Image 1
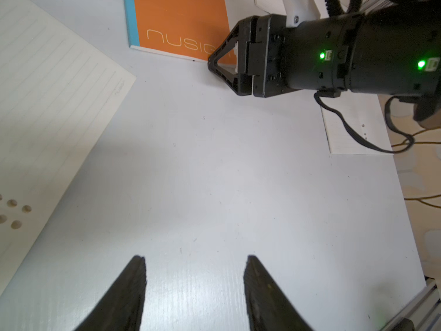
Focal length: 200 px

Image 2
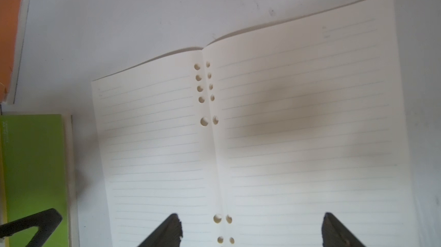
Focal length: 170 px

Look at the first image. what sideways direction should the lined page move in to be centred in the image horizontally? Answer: right
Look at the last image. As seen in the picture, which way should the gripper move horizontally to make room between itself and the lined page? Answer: left
